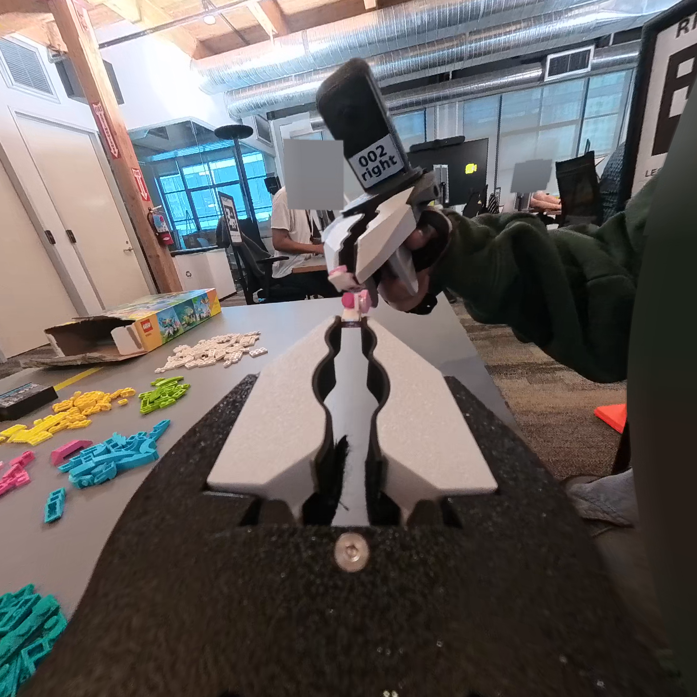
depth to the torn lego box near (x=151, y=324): 21 inches
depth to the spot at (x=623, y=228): 11 inches
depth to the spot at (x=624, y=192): 24 inches
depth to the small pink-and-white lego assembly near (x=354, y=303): 6 inches
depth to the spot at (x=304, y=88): 173 inches
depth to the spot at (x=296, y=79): 170 inches
